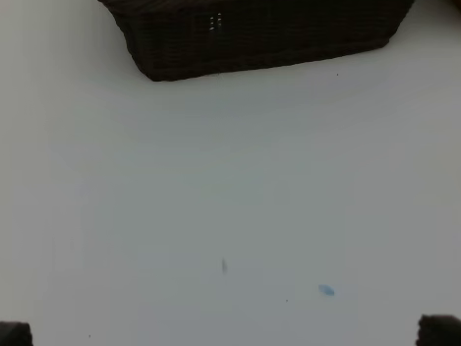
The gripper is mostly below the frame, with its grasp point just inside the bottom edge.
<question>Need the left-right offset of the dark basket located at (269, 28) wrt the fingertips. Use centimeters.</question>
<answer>Right by 5.2cm</answer>
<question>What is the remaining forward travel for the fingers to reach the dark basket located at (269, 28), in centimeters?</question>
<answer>40.8cm</answer>
